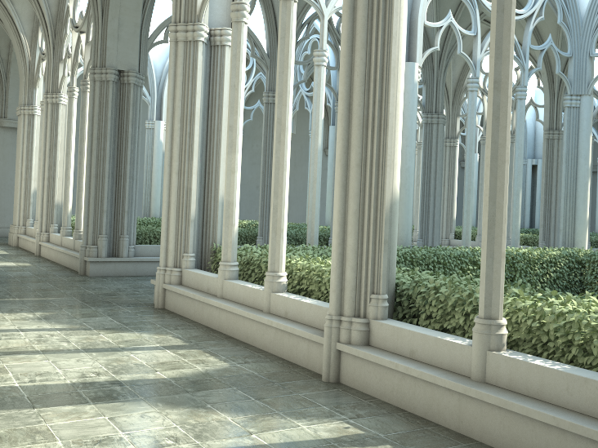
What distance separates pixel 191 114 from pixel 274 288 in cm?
350

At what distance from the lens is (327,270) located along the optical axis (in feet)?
25.2

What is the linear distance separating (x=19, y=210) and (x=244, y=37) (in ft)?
47.4

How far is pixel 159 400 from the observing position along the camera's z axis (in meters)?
5.72

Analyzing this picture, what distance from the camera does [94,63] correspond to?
1443 cm

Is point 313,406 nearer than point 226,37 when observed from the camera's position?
Yes

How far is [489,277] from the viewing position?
512cm

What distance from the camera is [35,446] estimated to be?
461cm

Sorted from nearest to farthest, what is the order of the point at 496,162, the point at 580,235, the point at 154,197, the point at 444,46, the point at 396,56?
the point at 496,162, the point at 396,56, the point at 580,235, the point at 444,46, the point at 154,197

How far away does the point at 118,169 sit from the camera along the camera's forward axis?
1461 centimetres

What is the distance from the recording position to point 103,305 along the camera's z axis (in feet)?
34.6

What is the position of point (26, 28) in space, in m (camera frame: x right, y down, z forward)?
(-7.75, -5.59, 20.94)

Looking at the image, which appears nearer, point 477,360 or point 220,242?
point 477,360

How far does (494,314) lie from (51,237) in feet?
49.5

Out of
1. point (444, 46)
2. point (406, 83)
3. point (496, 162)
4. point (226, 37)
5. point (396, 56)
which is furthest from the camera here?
point (444, 46)

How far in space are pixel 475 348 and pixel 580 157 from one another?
10606mm

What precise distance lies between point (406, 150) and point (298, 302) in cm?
547

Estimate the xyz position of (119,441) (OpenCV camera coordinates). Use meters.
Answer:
(-1.14, 1.38, 4.75)

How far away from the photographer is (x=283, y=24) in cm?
795

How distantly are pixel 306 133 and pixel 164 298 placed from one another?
2161 cm

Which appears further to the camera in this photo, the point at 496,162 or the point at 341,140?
the point at 341,140

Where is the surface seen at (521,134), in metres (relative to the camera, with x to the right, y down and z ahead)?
(4.34, -1.75, 13.86)

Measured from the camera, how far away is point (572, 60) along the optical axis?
14478mm
